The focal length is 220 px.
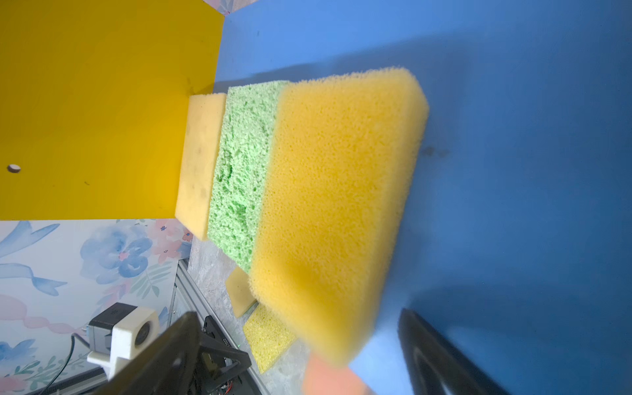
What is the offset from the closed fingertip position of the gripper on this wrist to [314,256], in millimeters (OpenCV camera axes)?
(8, -25, 5)

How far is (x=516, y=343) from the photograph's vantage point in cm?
7.3

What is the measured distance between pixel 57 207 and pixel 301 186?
0.204m

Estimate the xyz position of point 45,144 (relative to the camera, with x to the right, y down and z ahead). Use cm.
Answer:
(-18.4, -3.6, 16.0)

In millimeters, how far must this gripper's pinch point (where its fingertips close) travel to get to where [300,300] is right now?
11

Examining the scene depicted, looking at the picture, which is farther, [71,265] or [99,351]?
[71,265]

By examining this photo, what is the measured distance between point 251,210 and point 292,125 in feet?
0.209

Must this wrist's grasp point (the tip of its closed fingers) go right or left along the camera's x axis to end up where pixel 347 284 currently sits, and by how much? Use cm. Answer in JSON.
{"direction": "right", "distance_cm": 2.0}

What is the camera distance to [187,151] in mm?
216

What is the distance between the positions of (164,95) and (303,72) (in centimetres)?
13.9

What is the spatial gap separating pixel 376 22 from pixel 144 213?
0.788 feet

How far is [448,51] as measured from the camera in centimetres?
9.0

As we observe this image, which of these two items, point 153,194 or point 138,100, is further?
point 153,194

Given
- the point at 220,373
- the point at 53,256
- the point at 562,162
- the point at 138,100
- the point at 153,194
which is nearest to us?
the point at 562,162

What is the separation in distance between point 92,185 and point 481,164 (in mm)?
262

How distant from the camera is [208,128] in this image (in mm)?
188

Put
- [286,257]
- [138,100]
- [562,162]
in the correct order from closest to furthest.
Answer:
[562,162] < [286,257] < [138,100]

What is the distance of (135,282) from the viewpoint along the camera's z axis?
1.898ft

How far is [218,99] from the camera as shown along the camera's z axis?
0.584 ft

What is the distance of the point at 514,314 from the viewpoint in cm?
7.4

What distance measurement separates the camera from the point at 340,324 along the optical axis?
9.0cm

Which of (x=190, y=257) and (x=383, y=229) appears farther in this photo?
(x=190, y=257)

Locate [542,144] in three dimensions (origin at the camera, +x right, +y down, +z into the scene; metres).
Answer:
(0.078, -0.016, 0.071)

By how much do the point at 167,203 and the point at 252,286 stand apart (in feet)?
0.507

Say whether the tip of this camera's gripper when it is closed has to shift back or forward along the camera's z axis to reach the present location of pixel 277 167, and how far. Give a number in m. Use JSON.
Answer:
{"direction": "forward", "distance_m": 0.024}

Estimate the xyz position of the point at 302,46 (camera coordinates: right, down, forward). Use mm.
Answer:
(2, -93, 146)

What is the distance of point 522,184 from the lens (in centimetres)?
7.3
